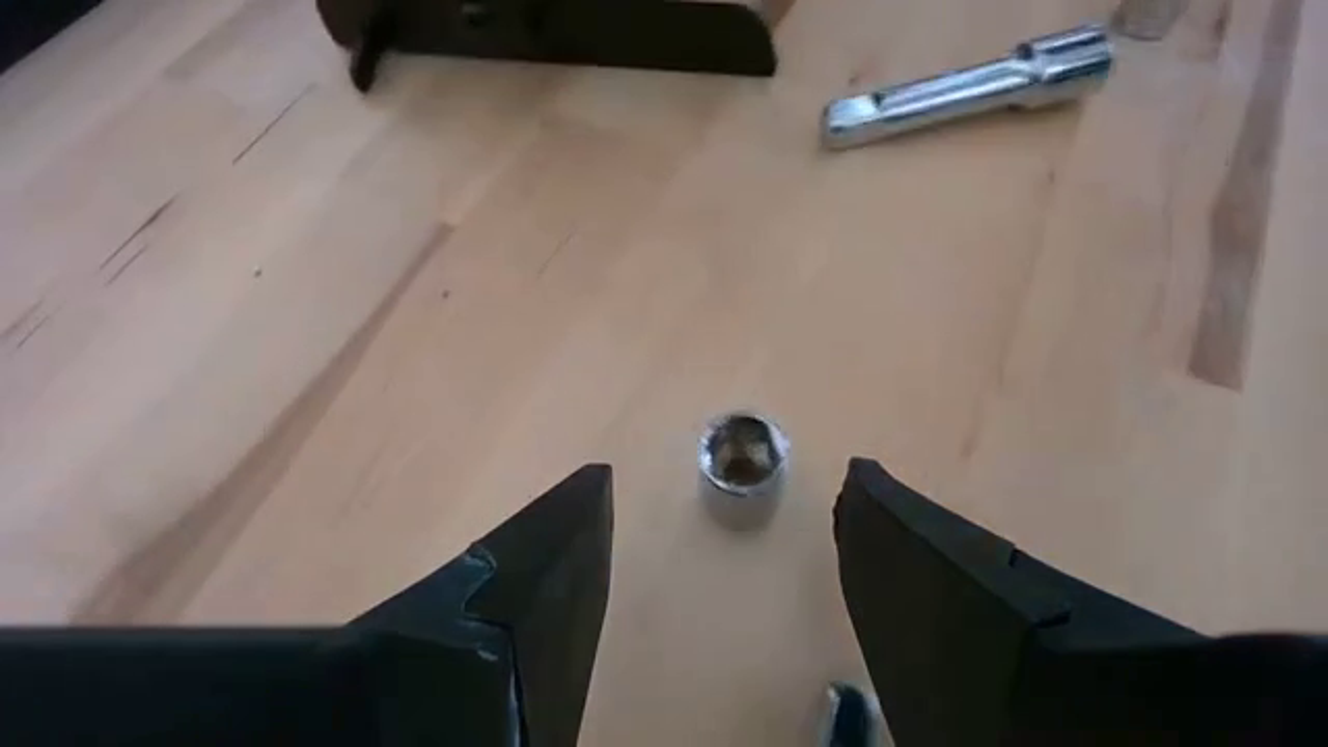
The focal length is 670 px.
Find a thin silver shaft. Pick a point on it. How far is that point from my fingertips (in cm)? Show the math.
Where the fingertips would meet: at (731, 498), depth ≈ 11.0 cm
Thin silver shaft: at (1053, 71), depth ≈ 16.4 cm
Ahead = object depth − fingertip depth = 16.4 − 11.0 = 5.4 cm
Right of the fingertips ≈ 8.5 cm
Down from the fingertips ≈ -9.5 cm
Total distance = √(ahead² + right² + down²) = √(5.4² + 8.5² + (-9.5)²) = 13.8 cm
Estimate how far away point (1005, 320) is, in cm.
14.4
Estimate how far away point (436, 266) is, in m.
0.164
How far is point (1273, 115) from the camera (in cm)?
16.6
